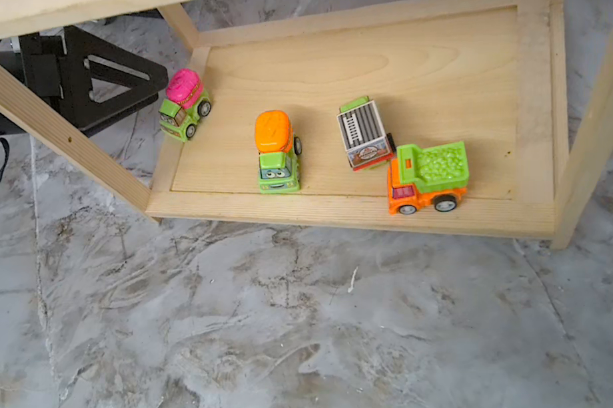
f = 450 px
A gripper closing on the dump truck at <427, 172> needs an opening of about 0.04 m.
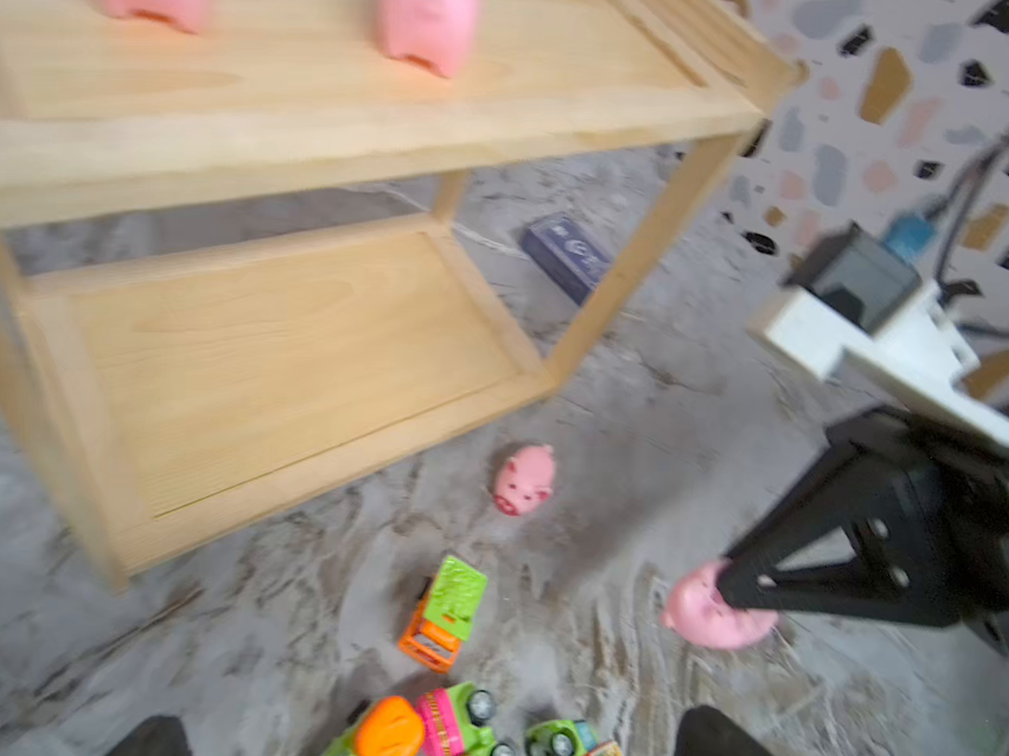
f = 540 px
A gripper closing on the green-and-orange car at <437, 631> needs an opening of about 0.03 m.
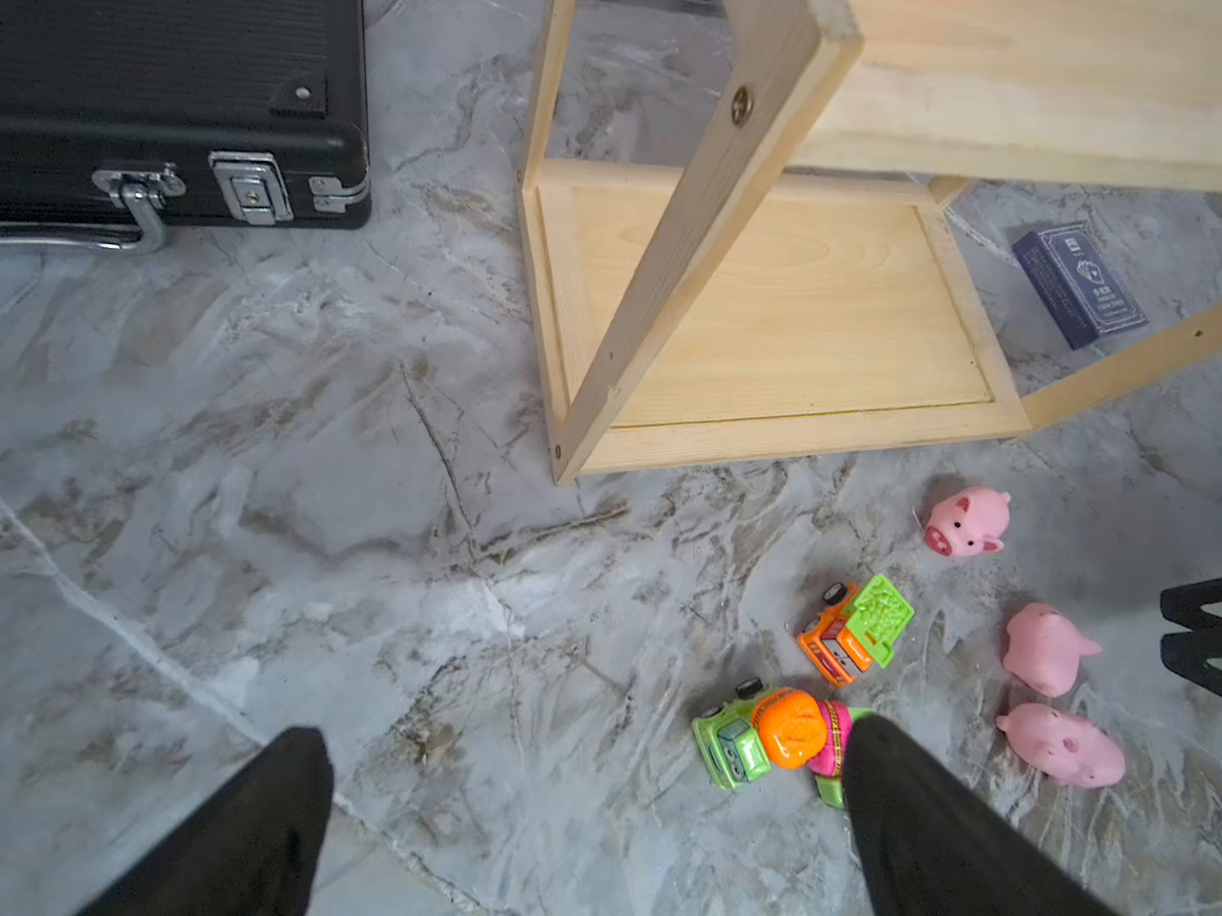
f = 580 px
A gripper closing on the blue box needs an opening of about 0.06 m.
